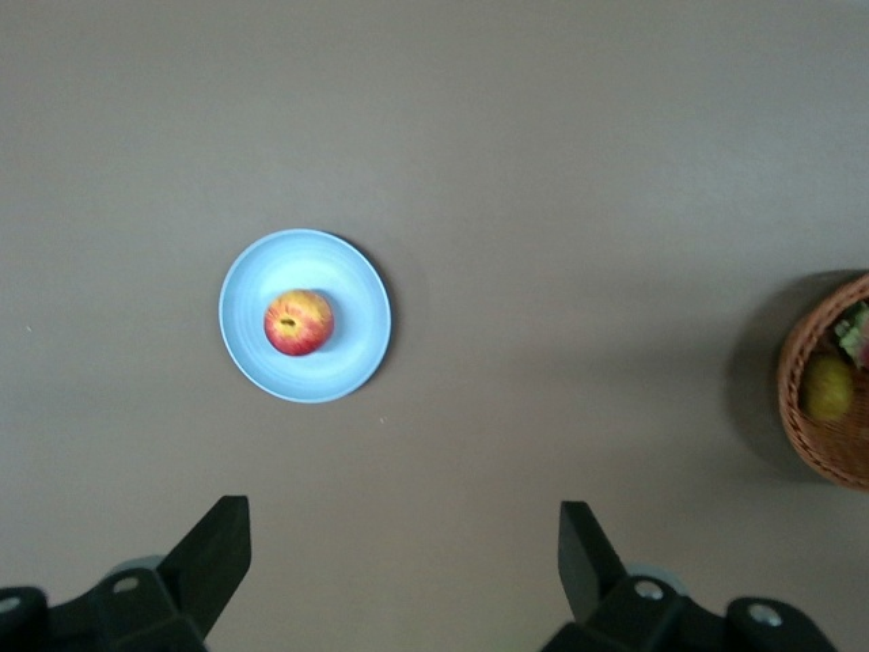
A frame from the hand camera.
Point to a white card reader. This photo doesn't show any white card reader.
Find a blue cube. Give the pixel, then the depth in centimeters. The camera can't see the blue cube from here.
